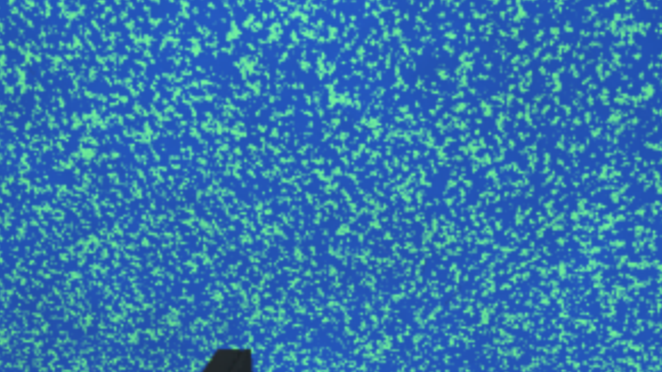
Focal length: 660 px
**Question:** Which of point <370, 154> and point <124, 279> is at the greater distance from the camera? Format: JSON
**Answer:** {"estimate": "point <124, 279>"}

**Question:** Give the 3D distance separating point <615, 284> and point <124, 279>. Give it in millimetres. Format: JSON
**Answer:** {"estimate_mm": 203}

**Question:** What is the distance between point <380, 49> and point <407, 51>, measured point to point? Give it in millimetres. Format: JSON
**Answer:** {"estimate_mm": 9}

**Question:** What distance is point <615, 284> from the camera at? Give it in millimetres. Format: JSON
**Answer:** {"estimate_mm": 242}

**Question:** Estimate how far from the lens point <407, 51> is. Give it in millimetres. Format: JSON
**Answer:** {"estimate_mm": 229}

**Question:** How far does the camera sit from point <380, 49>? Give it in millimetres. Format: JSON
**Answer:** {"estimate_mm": 231}

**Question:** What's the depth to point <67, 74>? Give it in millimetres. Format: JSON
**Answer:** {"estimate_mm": 263}

